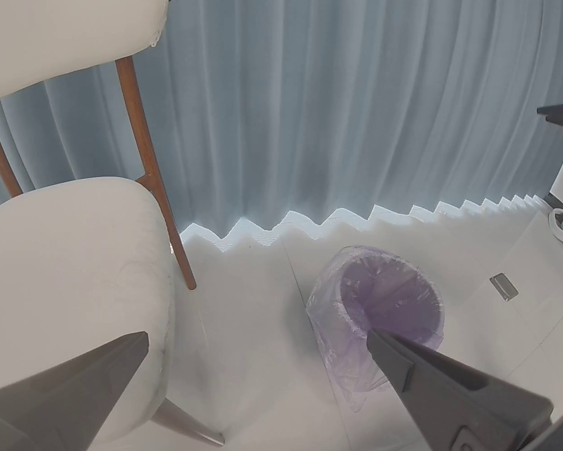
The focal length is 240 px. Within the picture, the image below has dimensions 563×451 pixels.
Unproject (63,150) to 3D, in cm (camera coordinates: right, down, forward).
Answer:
(-64.9, -22.5, 51.2)

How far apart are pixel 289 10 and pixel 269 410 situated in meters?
0.965

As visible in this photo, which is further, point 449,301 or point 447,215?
point 447,215

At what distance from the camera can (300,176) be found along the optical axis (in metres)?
0.811

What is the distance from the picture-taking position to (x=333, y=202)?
2.952 feet

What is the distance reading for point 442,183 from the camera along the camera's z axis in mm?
966

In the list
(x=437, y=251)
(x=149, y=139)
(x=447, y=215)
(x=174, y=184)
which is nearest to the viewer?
(x=149, y=139)

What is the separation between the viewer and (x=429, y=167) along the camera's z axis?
0.878 meters

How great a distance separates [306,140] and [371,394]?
74.9 cm

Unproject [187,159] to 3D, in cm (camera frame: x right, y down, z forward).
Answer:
(-29.4, -20.7, 69.1)

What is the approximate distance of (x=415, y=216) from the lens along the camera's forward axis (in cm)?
106.0

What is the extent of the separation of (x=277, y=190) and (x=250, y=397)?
2.082 feet

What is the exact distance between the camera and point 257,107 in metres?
0.660

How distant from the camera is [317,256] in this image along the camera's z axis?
0.868 meters

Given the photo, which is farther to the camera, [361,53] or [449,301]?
[449,301]

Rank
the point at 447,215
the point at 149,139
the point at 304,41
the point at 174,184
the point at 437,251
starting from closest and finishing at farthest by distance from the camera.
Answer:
the point at 149,139 < the point at 304,41 < the point at 174,184 < the point at 437,251 < the point at 447,215

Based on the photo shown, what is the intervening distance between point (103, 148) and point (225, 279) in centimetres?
57.7

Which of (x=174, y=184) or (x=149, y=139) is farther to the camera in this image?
(x=174, y=184)

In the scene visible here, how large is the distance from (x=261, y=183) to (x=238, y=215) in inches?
5.52

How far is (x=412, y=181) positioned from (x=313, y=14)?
29.61 inches

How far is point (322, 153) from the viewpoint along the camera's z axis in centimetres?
81.5

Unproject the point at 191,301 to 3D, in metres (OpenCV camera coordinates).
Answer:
(-0.283, 0.247, 0.699)

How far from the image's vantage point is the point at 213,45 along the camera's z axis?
46.8 centimetres
